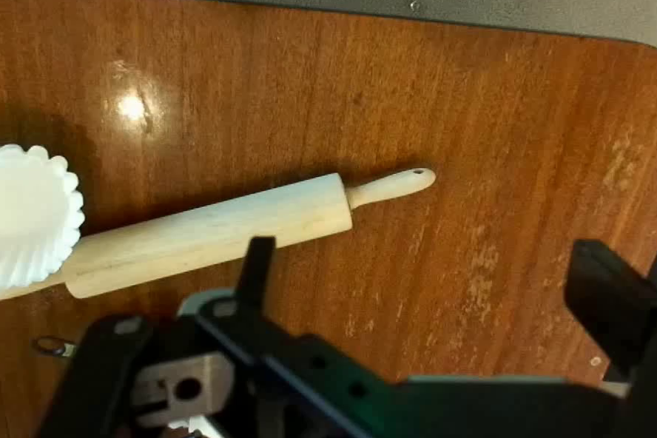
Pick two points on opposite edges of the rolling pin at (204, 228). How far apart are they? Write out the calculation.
Actual size ≈ 5.6 cm
Edge pixels: (199, 208), (214, 264)
Apparent size = √((214 − 199)² + (264 − 208)²) = 58 px
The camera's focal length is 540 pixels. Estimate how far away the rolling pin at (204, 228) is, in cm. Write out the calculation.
Depth = focal length × actual size ÷ apparent size = 540 × 5.6 ÷ 58 = 52.1 cm
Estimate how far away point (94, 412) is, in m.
0.085
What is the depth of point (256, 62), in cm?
49.2
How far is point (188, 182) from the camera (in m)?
0.532
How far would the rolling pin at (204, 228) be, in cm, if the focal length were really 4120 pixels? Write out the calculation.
Depth = focal length × actual size ÷ apparent size = 4120 × 5.6 ÷ 58 = 397.8 cm
